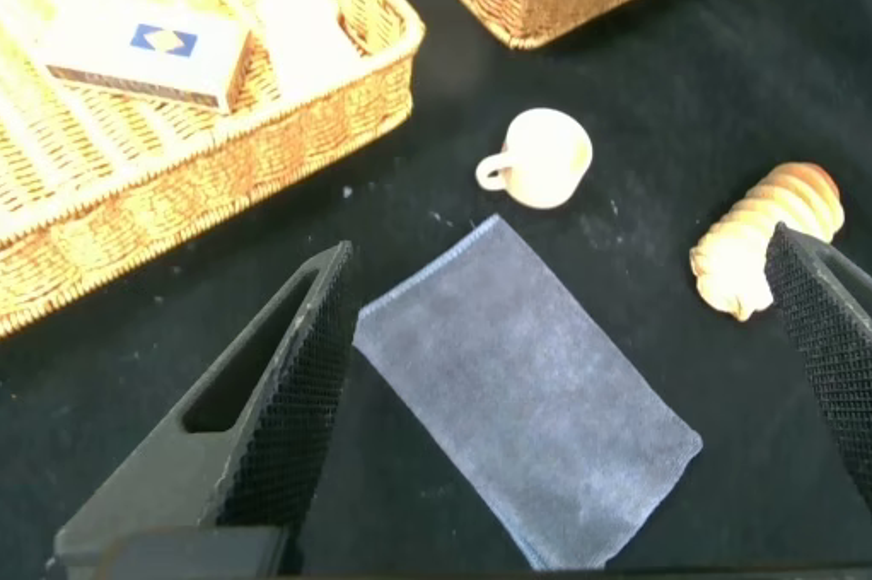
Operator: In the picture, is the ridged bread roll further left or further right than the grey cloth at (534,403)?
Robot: right
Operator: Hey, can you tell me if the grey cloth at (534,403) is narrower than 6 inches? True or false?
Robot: True.
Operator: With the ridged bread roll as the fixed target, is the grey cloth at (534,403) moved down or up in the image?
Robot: up
